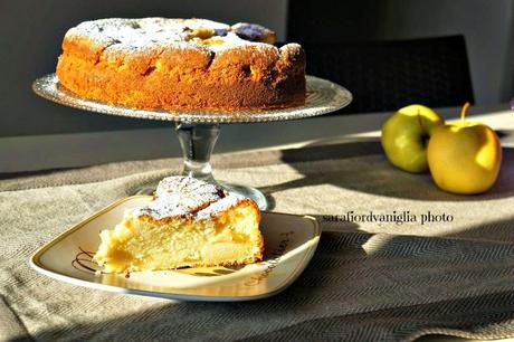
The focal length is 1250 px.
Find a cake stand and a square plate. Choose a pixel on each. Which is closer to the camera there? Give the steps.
Cake stand: at (207, 123), depth ~ 120.5 cm
Square plate: at (187, 281), depth ~ 96.4 cm
Comparison: 96.4 < 120.5
Closer: square plate
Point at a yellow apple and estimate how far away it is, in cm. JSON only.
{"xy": [464, 157], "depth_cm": 124.4}
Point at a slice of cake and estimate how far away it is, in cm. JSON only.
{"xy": [183, 230], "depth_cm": 98.5}
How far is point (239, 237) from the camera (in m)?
1.001
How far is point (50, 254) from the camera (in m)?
0.978
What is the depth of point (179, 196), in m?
1.013
